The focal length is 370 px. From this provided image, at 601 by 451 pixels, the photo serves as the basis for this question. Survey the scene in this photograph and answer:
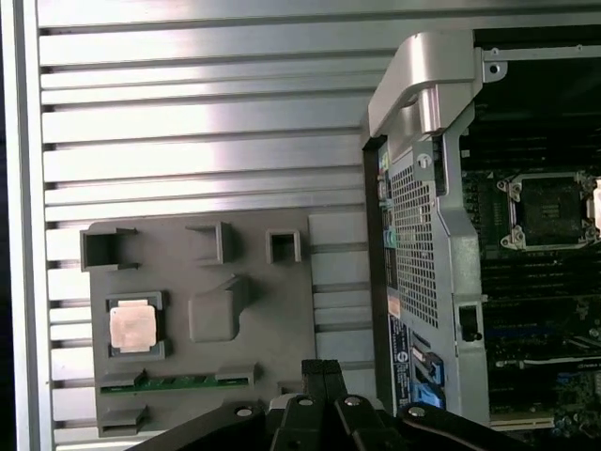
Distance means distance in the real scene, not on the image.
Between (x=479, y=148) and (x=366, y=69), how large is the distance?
0.14 m

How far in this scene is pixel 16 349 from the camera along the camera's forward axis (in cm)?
36.9

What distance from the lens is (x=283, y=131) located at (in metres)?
0.38

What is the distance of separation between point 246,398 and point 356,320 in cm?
13.3

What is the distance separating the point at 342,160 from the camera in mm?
381

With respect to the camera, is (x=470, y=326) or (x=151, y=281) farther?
(x=151, y=281)

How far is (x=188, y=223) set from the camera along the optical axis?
369 millimetres

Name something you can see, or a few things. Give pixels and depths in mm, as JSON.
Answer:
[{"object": "empty socket", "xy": [549, 210], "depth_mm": 359}, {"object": "cpu", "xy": [130, 327], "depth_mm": 350}, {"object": "green memory stick", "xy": [178, 382], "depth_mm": 349}]

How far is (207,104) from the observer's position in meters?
0.38

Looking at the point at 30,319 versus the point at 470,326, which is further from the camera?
the point at 30,319

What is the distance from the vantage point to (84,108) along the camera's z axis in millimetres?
379

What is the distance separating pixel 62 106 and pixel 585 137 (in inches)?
20.70

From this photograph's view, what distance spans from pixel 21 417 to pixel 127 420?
12.2 centimetres

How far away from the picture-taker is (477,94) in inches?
8.60

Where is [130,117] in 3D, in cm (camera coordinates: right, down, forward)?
(-17.2, -11.4, 37.9)

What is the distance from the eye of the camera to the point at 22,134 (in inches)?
14.83

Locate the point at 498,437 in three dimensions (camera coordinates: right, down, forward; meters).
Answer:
(0.051, 0.054, 0.095)
